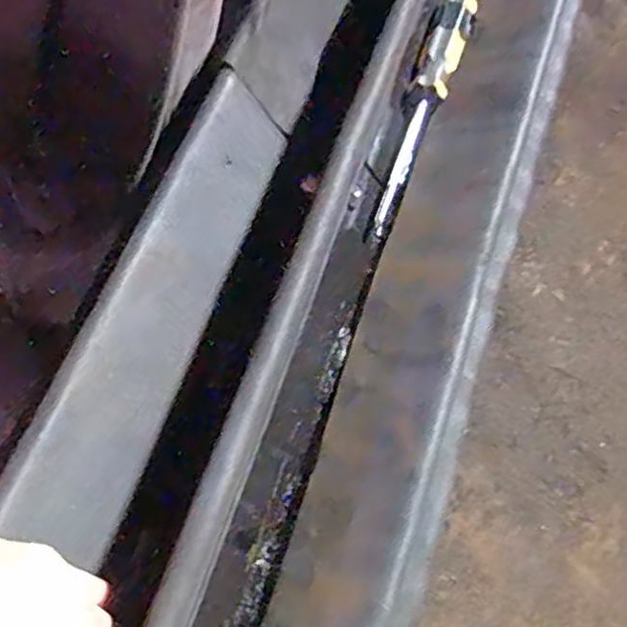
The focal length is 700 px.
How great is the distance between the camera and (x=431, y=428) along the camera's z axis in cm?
31.1

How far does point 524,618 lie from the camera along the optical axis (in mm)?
559

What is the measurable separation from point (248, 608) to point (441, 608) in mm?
302

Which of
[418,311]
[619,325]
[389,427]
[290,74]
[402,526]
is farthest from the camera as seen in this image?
[619,325]

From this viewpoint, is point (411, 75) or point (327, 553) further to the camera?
point (411, 75)

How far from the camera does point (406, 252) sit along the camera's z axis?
384 millimetres

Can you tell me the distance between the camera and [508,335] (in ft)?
2.19

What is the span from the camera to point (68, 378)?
298 millimetres

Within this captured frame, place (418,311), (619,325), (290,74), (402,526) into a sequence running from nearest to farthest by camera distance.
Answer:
(402,526)
(418,311)
(290,74)
(619,325)

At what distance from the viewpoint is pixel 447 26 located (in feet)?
1.47

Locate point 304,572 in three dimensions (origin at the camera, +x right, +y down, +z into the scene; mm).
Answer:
(-4, 116, 304)

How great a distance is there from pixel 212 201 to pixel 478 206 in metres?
0.14

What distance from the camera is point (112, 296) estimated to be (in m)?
0.31

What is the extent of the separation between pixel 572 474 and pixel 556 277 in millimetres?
199

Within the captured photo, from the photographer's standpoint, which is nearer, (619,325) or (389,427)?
(389,427)

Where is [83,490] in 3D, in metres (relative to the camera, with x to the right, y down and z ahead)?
(-0.097, 0.075, 0.294)

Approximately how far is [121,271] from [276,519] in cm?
13.7

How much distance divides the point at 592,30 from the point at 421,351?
67.8cm

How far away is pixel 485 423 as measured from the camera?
62.7 centimetres

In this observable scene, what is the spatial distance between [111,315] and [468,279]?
0.559ft

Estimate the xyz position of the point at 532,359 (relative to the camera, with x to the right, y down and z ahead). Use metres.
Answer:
(0.209, 0.045, 0.660)

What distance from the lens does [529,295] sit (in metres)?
0.69

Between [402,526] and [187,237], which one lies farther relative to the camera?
[187,237]
